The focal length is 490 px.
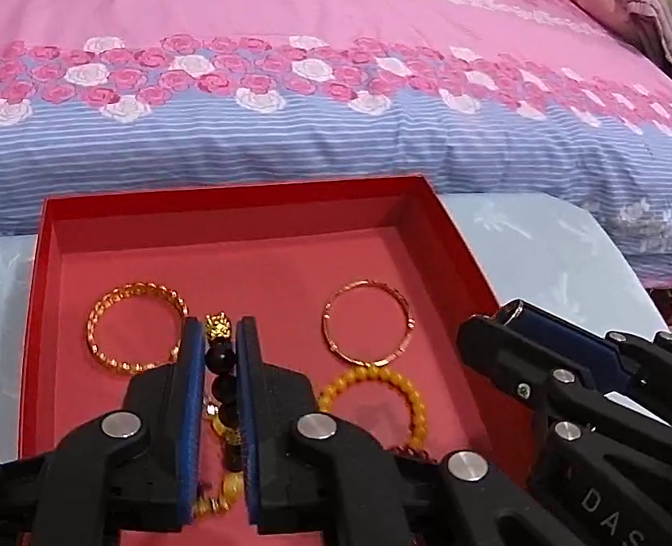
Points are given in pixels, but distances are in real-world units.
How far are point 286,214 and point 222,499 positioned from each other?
175 millimetres

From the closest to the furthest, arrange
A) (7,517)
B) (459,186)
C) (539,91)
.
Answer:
(7,517) < (459,186) < (539,91)

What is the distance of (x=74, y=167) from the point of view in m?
0.293

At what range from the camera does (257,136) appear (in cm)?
33.5

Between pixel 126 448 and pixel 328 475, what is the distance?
0.110 feet

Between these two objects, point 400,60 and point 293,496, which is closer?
point 293,496

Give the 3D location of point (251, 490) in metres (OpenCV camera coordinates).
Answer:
(-0.012, 0.037, 0.076)

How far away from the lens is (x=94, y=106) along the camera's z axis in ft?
1.021

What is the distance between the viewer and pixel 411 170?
1.297ft

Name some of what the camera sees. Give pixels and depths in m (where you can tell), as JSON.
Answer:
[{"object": "red tray", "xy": [60, 292], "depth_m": 0.255}, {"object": "thin gold bangle", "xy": [367, 324]}, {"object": "gold open bangle", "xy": [136, 332]}, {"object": "black-and-gold bead bracelet", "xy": [223, 391]}, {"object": "yellow bead bracelet", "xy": [378, 395]}]

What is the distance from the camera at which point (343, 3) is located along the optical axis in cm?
53.0

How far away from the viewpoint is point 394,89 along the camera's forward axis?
16.21 inches

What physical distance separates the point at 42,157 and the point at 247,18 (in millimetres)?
277

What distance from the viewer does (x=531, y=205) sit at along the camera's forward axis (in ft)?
1.343

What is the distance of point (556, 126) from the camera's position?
45.6cm

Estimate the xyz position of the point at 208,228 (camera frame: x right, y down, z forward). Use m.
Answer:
(-0.078, -0.027, 0.292)

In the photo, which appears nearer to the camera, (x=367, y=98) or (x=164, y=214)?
(x=164, y=214)

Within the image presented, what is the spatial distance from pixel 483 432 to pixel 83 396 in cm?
22.1
